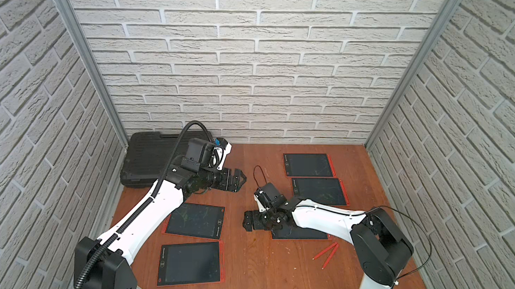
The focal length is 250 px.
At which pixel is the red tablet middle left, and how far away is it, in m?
(207, 221), 0.967 m
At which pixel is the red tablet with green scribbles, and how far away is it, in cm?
(333, 190), 107.2 cm
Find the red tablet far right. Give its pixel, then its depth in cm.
(296, 164), 115.8 cm
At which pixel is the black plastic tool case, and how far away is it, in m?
(148, 155), 1.087 m
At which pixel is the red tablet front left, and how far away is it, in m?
(187, 263), 1.358 m
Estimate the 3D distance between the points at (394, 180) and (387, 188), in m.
0.057
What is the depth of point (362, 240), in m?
0.478
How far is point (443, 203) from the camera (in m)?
0.821
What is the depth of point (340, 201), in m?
1.030
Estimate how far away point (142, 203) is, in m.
0.507
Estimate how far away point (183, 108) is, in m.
1.119
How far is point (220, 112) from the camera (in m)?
1.135
